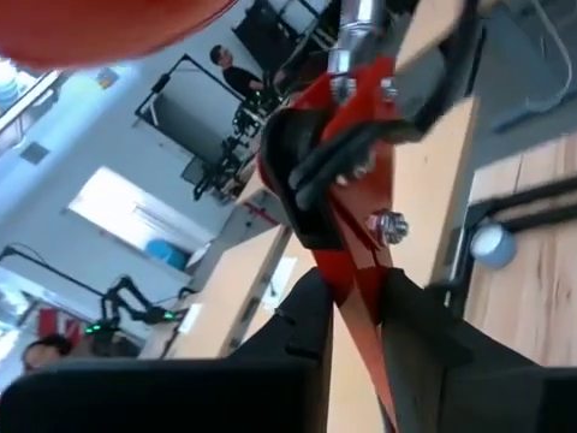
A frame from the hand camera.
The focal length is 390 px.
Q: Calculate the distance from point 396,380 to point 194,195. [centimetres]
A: about 485.6 centimetres
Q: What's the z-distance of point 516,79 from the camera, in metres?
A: about 2.368 metres
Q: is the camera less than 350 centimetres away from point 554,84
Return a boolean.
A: true
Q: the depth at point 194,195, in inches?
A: about 188.7 inches
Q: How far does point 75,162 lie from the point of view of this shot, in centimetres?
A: about 444.0 centimetres
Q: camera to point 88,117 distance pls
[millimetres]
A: about 4498 millimetres
